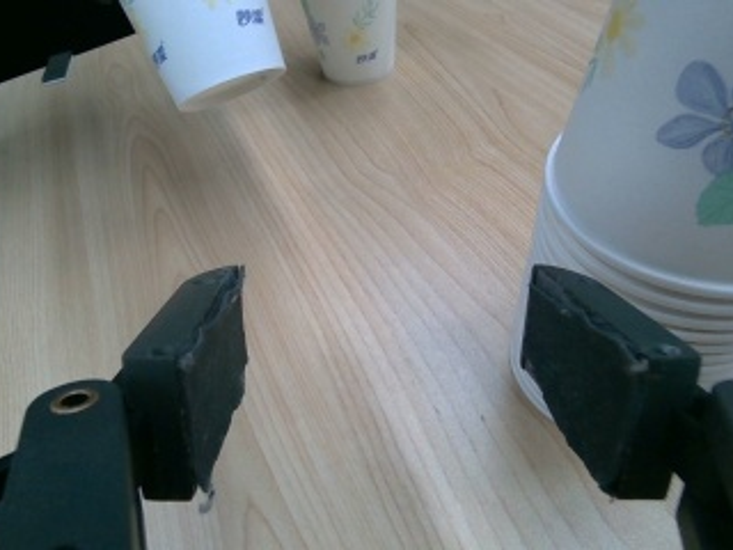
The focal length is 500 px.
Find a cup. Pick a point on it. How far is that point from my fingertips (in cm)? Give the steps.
Where the fingertips would meet: at (384, 303), depth ≈ 11.2 cm
Cup: at (351, 24), depth ≈ 31.3 cm
Forward = object depth - fingertip depth = 31.3 - 11.2 = 20.1 cm
Right of the fingertips ≈ -0.5 cm
Down from the fingertips ≈ -16.4 cm
Straight-line distance = √(forward² + right² + down²) = √(20.1² + (-0.5)² + (-16.4)²) = 25.9 cm
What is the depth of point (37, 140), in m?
0.37
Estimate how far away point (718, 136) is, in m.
0.09
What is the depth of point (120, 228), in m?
0.29
